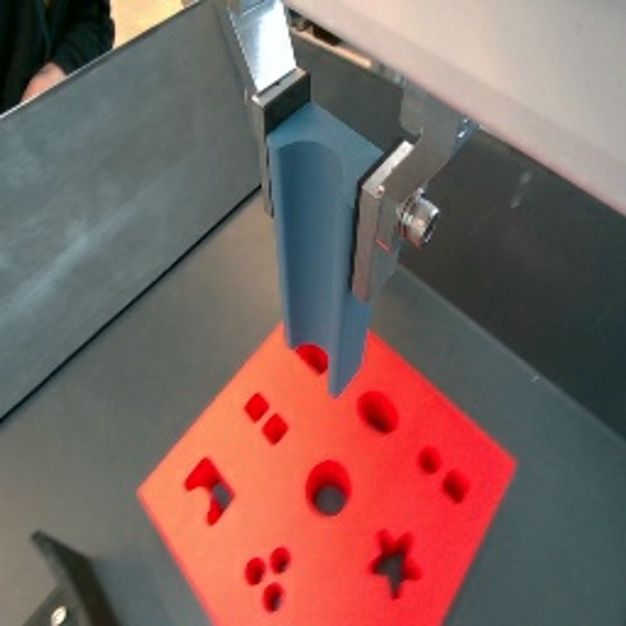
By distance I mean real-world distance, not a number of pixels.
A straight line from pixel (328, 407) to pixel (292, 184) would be 23.5 cm long.
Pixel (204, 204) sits 52.4 cm from the camera.
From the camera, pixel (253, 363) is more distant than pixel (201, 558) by 7.7 cm.
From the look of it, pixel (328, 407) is 34.7 cm from the camera.
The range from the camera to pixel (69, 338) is 44.8 cm.
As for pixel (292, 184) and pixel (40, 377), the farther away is pixel (40, 377).
